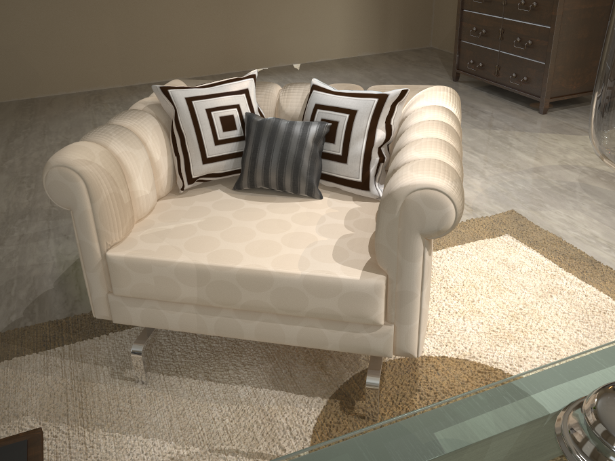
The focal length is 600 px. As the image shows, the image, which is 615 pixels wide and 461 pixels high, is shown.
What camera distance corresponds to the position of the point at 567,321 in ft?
5.06

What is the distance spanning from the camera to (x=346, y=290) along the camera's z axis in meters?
1.16

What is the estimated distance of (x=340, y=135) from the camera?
4.59 ft

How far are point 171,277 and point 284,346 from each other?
38 centimetres

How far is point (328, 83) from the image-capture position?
12.2 feet

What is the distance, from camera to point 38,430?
1070 millimetres

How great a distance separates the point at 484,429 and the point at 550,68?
7.56ft

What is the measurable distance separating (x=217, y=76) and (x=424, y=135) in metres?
2.96

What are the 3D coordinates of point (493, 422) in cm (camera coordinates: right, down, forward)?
(120, 123, 397)

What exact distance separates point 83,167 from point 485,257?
1.19 m

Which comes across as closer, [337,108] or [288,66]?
[337,108]

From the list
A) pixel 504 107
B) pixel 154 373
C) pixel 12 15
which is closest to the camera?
pixel 154 373

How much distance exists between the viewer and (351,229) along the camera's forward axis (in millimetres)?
1291

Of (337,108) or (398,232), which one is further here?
(337,108)

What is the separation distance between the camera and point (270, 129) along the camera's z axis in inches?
55.2

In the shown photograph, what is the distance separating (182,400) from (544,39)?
8.19ft

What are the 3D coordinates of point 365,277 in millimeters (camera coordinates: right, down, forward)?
(110, 88, 1143)

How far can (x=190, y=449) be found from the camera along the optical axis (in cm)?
122

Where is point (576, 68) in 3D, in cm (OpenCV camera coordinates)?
(134, -81, 299)

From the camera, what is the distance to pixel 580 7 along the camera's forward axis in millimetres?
2835

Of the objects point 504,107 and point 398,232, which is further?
point 504,107

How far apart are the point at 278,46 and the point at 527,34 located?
1714 mm

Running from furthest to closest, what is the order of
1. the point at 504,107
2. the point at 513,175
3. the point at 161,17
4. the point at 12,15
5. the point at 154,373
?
the point at 161,17, the point at 12,15, the point at 504,107, the point at 513,175, the point at 154,373
